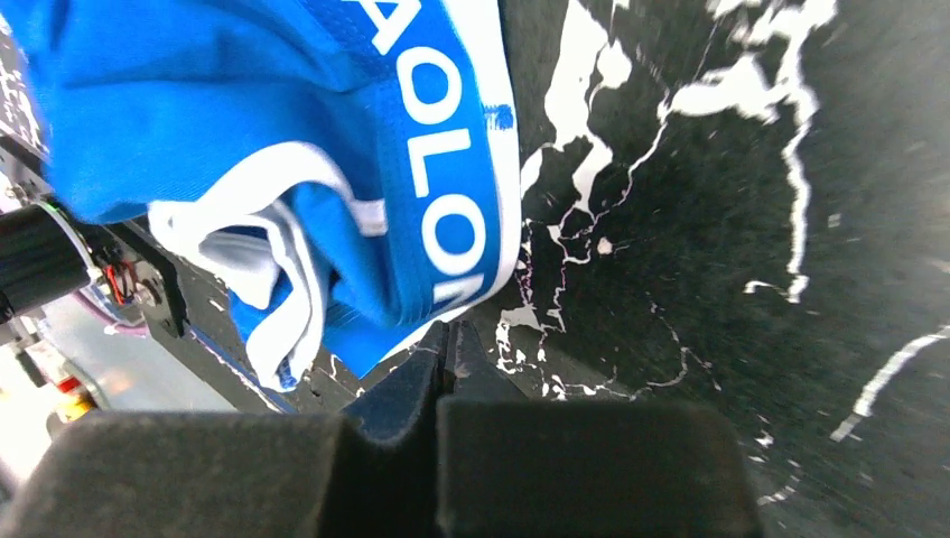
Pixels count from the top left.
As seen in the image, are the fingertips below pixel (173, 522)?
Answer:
No.
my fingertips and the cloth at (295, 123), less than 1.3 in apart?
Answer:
No.
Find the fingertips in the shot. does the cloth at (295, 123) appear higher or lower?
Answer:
Higher.
